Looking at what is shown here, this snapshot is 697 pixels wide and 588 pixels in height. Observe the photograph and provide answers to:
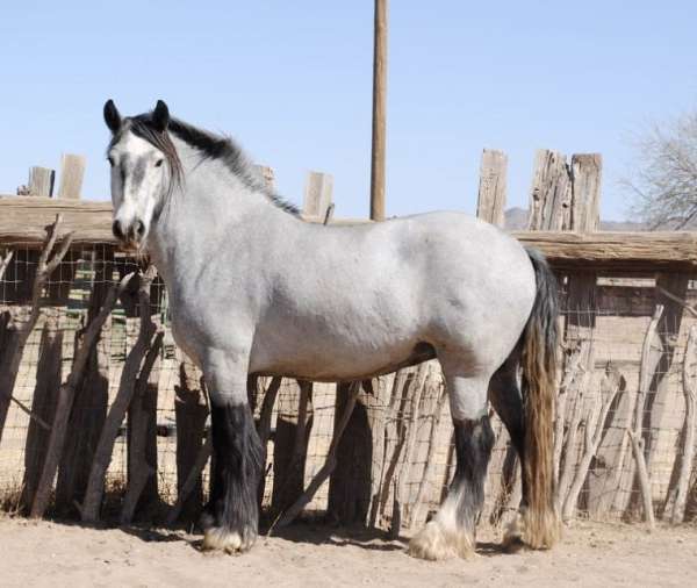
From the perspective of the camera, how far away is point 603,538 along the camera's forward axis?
632cm

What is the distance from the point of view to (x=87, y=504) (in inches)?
246

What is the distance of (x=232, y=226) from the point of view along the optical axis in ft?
19.0

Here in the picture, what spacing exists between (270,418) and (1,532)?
5.66 feet

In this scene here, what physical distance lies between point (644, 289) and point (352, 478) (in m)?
3.17

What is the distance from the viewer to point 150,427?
6605mm

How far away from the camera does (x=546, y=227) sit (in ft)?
22.5

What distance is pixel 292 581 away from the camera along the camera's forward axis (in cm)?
512

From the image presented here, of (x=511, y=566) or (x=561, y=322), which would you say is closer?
(x=511, y=566)

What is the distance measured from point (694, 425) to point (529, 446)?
153 centimetres

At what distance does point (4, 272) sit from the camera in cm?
641

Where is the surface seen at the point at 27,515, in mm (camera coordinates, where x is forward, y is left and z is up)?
(6336, 2023, -1394)

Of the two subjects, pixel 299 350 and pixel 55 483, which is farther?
pixel 55 483

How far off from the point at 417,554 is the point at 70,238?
9.26ft

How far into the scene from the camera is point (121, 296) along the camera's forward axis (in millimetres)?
6641

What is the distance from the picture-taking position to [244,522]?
5574 mm

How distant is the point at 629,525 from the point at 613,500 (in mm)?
230

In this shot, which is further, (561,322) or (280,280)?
(561,322)

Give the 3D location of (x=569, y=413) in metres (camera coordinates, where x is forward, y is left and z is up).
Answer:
(6.81, -1.50, -0.81)

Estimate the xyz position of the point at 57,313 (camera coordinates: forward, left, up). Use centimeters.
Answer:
(670, 194, -13)

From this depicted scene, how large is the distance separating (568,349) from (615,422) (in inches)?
24.5
